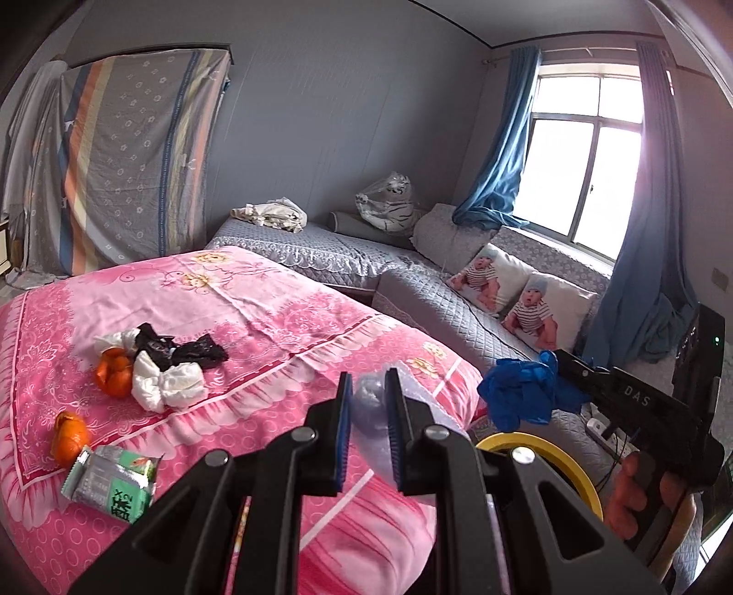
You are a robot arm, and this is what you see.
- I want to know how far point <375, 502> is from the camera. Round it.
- The camera is 0.20 m from point <375, 502>.
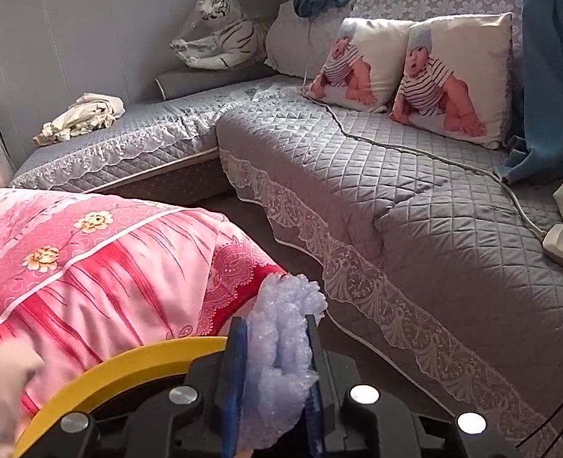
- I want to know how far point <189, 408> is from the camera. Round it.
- The camera is 0.07 m from point <189, 408>.
